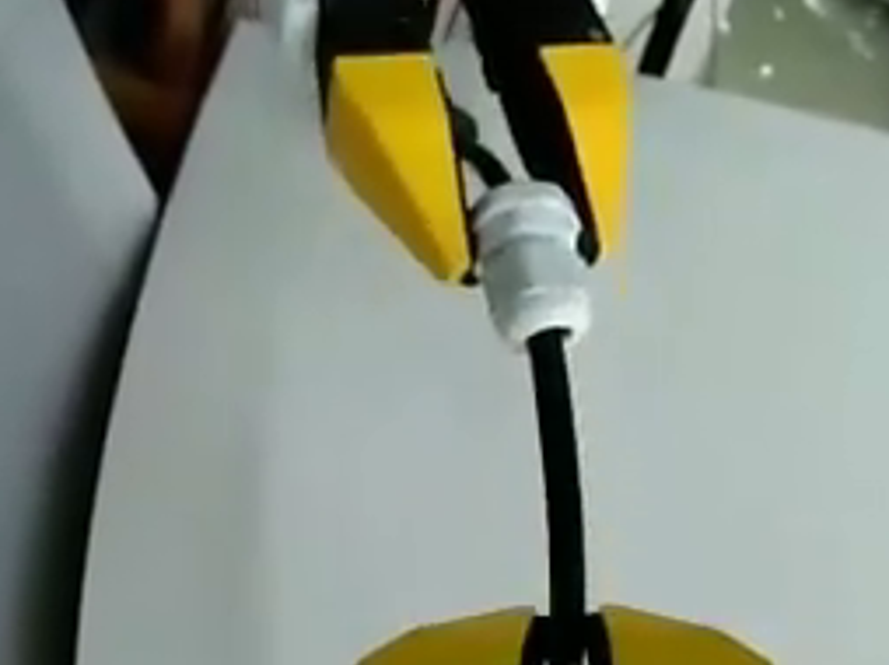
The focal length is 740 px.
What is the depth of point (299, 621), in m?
0.25
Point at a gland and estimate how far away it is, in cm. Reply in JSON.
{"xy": [533, 264], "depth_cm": 12.1}
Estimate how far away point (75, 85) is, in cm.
31.3
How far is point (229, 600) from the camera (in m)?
0.25
